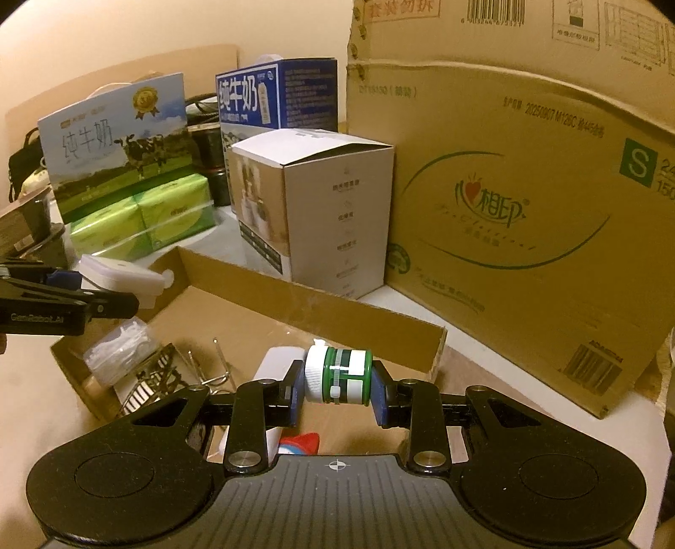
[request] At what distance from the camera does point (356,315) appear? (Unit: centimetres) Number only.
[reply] 29.2
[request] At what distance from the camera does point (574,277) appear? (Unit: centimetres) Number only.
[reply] 21.2
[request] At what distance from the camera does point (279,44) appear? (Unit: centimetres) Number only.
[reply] 114.5
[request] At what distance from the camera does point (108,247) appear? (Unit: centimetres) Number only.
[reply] 41.8
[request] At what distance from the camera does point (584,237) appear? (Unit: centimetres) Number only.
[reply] 19.2
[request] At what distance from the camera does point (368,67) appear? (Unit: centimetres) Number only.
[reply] 27.9
